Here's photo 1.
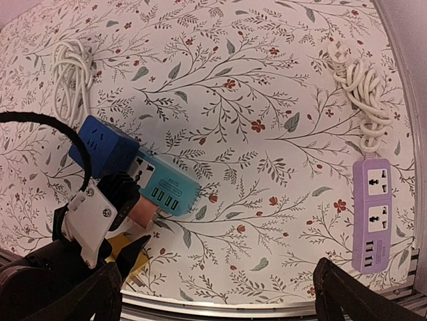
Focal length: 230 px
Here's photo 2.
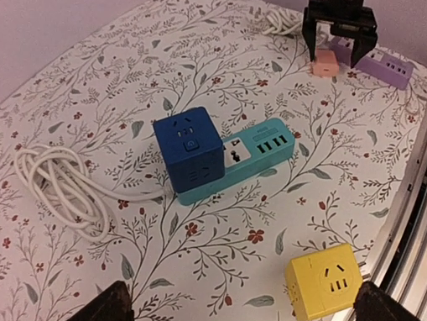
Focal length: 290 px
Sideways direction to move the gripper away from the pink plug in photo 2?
Left.
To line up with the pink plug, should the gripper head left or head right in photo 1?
Left.
